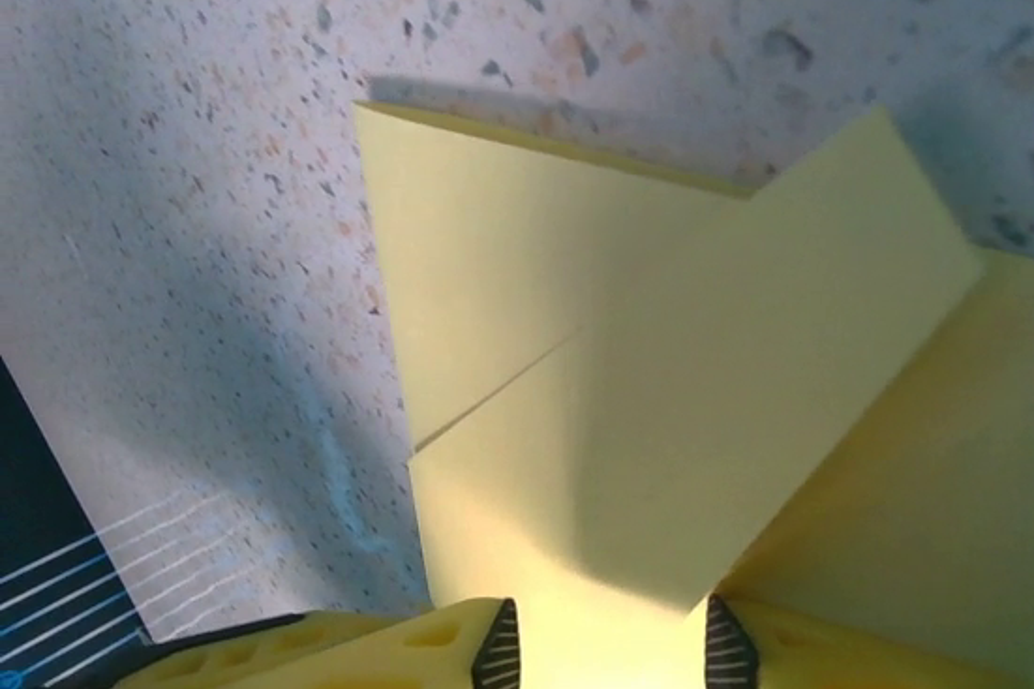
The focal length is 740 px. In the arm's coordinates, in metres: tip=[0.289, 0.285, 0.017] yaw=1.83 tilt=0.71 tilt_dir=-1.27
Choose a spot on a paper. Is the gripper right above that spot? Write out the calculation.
Paper: at (714, 376)
Going straight down, the gripper lands at: (645, 606)
Error right in the picture ≈ 0.008 m
Error up in the picture ≈ 0.038 m
Picture right, in the arm's axes = (cos(yaw), sin(yaw)) = (cos(1.83), sin(1.83)) = (-0.256, 0.967)
Picture up, in the arm's axes = (-sin(yaw), cos(yaw)) = (-0.967, -0.256)
Move = error right * picture right + error up * picture up = 0.008 * (-0.256, 0.967) + 0.038 * (-0.967, -0.256) = (-0.039, -0.002) m
Goal = tip + move = (0.289, 0.285) + (-0.039, -0.002) = (0.250, 0.283) m
Distance to move = sqrt((-0.039)^2 + (-0.002)^2) = 0.039 m
Lined up (within 0.02 m)? 0.039 >= 0.02, so no
